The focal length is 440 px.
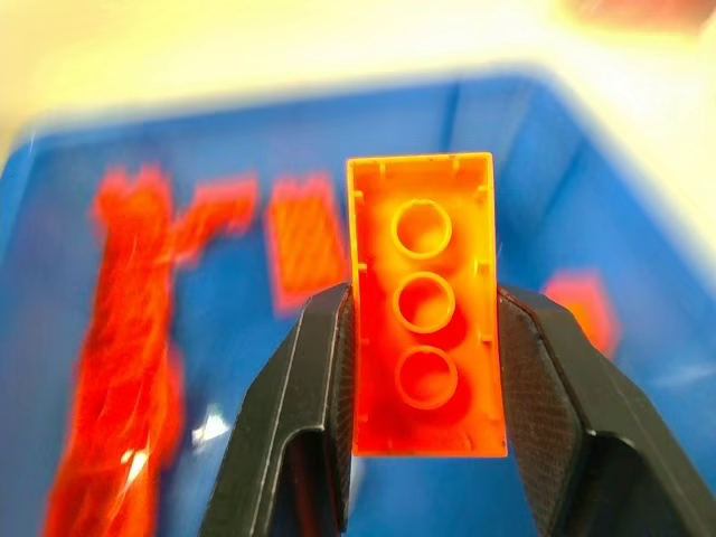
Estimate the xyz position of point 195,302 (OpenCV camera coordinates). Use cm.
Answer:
(-7.0, 1.5, 19.8)

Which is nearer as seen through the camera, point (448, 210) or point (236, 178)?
point (448, 210)

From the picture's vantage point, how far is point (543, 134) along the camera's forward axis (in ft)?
0.614

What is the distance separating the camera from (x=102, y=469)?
152mm

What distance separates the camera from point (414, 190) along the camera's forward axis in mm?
102

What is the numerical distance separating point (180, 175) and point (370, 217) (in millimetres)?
135

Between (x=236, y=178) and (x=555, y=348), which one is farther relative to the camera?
(x=236, y=178)

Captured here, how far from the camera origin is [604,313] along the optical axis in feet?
0.509

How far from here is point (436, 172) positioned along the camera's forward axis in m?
0.100

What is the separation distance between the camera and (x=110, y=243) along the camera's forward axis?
0.669 ft

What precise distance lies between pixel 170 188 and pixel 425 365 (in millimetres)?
163

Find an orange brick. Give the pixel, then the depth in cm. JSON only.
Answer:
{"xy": [422, 302], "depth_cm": 9.6}

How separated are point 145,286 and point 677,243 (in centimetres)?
20.1

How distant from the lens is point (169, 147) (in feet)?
0.632

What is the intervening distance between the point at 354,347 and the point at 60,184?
0.561 feet

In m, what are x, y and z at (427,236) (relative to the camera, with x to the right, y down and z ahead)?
(0.017, -0.007, 0.100)

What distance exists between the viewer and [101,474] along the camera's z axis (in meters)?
0.151

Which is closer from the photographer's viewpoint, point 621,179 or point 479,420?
point 479,420
